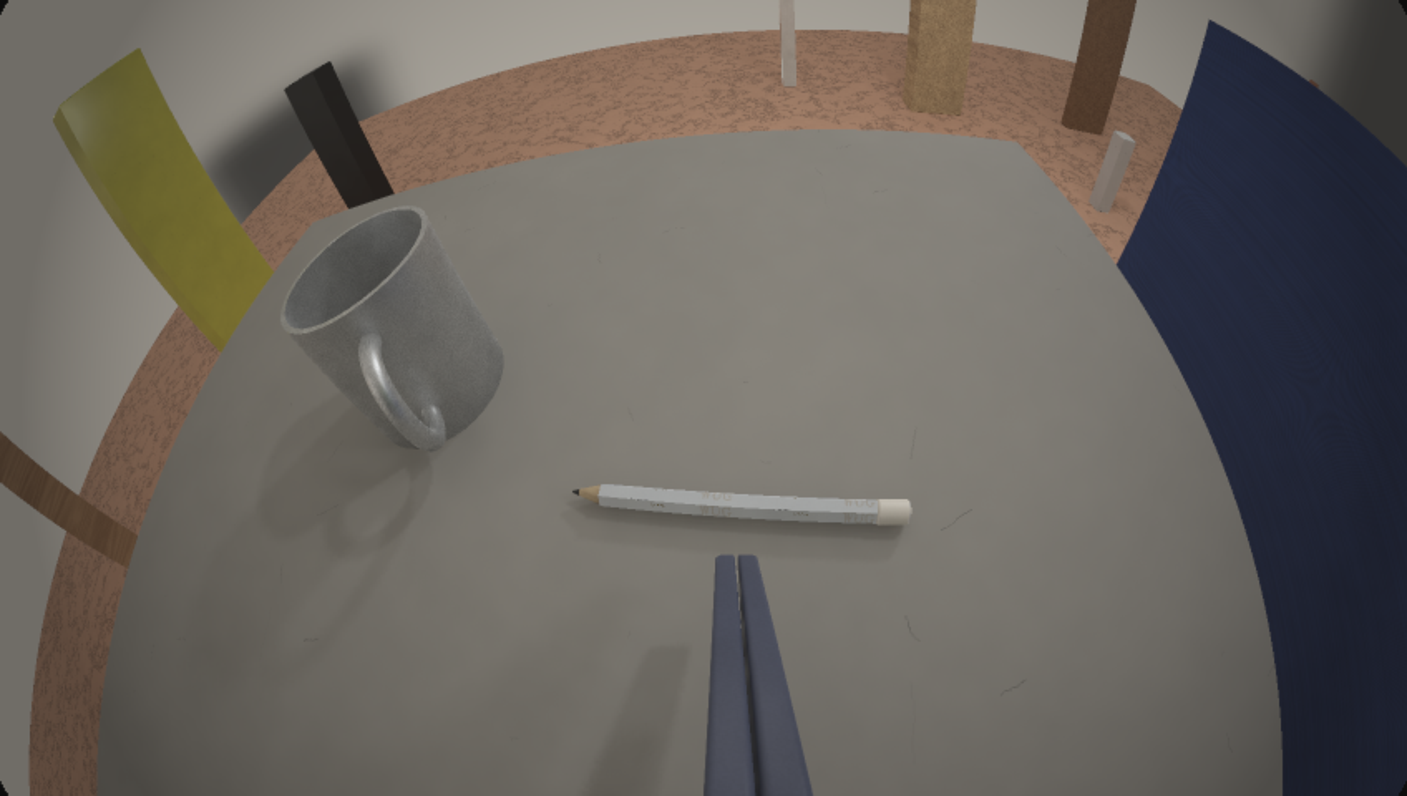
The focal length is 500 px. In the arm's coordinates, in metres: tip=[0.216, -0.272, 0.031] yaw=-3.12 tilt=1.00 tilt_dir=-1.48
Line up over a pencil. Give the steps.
Pencil: pixel (750, 504)
Where the gripper would land, going straight down: (740, 585)
Offset right in the image ≈ 0.006 m
Offset up in the image ≈ 0.030 m
Image right, in the arm's axes = (cos(yaw), sin(yaw)) = (cos(-3.12), sin(-3.12)) = (-1.000, -0.022)
Image up, in the arm's axes = (-sin(yaw), cos(yaw)) = (0.022, -1.000)
Move = offset right × image right + offset up × image up = 0.006 × (-1.000, -0.022) + 0.030 × (0.022, -1.000) = (-0.005, -0.030) m
New position = tip + move = (0.216, -0.272) + (-0.005, -0.030) = (0.211, -0.302) m
Distance to move = √((-0.005)² + (-0.030)²) = 0.030 m
Already lined up (within 0.02 m)? 0.030 ≥ 0.02, so no
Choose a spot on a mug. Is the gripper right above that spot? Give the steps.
Mug: pixel (402, 320)
Where the gripper would land, going straight down: (740, 585)
Offset right in the image ≈ -0.137 m
Offset up in the image ≈ 0.086 m
Image right, in the arm's axes = (cos(yaw), sin(yaw)) = (cos(-3.12), sin(-3.12)) = (-1.000, -0.022)
Image up, in the arm's axes = (-sin(yaw), cos(yaw)) = (0.022, -1.000)
Move = offset right × image right + offset up × image up = -0.137 × (-1.000, -0.022) + 0.086 × (0.022, -1.000) = (0.139, -0.083) m
New position = tip + move = (0.216, -0.272) + (0.139, -0.083) = (0.355, -0.355) m
Distance to move = √(0.139² + (-0.083)²) = 0.162 m
Lined up (within 0.02 m)? 0.162 ≥ 0.02, so no
